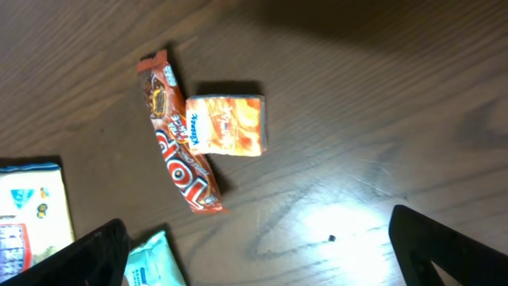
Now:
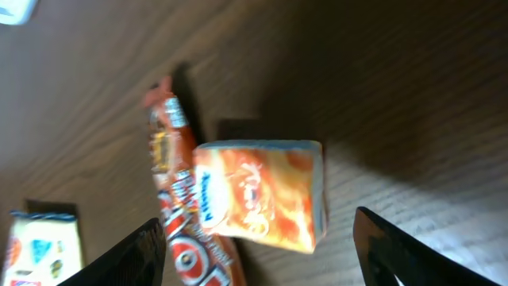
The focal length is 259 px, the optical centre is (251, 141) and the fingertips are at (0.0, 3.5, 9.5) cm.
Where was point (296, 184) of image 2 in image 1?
[251, 117]
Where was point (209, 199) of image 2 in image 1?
[197, 131]
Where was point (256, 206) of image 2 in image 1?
[227, 132]
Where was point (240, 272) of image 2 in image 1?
[214, 180]
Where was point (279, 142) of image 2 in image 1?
[240, 95]
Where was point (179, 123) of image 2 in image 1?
[173, 83]
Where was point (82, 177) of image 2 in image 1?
[68, 131]
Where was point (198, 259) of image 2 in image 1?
[186, 173]
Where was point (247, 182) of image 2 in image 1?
[222, 118]
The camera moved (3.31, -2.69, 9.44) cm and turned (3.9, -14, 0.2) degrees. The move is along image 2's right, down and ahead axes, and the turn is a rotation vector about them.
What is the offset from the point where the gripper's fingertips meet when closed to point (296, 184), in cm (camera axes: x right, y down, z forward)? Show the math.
Match in image 1: (251, 117)
Lens distortion: small
Without the rotation = (251, 117) rotated by (-3.9, 14, -0.2) degrees = (315, 134)
Shift in y = 134 - 184 = -50 px
Pixels from centre = 134 - 141 = -7 px
Depth = (focal length × move down - pixels from centre × move ahead) / shift = (259 × (-2.69) - (-7) × 9.44) / (-50) = (-696.71 - (-66.08)) / (-50) = -630.63 / (-50) = 12.6 cm
Right of the camera = (x - centre x) × depth / focal length = (296 - 251) × 12.6 / 259 = 2.2 cm
Down from the camera = (y - centre y) × depth / focal length = (184 - 141) × 12.6 / 259 = 2.1 cm
Offset = (right, down, depth) - fingertips = (2.2, 2.1, 12.6) - (0.0, 3.5, 9.5) = (2.2, -1.4, 3.1) cm
Between the fingers? no
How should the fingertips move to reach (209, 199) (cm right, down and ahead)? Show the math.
Match in image 1: (197, 131)
Lens distortion: small
Without the rotation = (197, 131) rotated by (-3.9, 14, -0.2) degrees = (261, 149)
Shift in x = 261 - 209 = 52 px
Pixels from centre = 261 - 251 = 10 px
Depth = (focal length × move right - pixels from centre × move ahead) / shift = (259 × 3.31 - 10 × 9.44) / 52 = (857.29 - 94.4) / 52 = 762.89 / 52 = 14.7 cm
Right of the camera = (x - centre x) × depth / focal length = (209 - 251) × 14.7 / 259 = -2.4 cm
Down from the camera = (y - centre y) × depth / focal length = (199 - 141) × 14.7 / 259 = 3.3 cm
Offset = (right, down, depth) - fingertips = (-2.4, 3.3, 14.7) - (0.0, 3.5, 9.5) = (-2.4, -0.2, 5.2) cm
Between the fingers? no
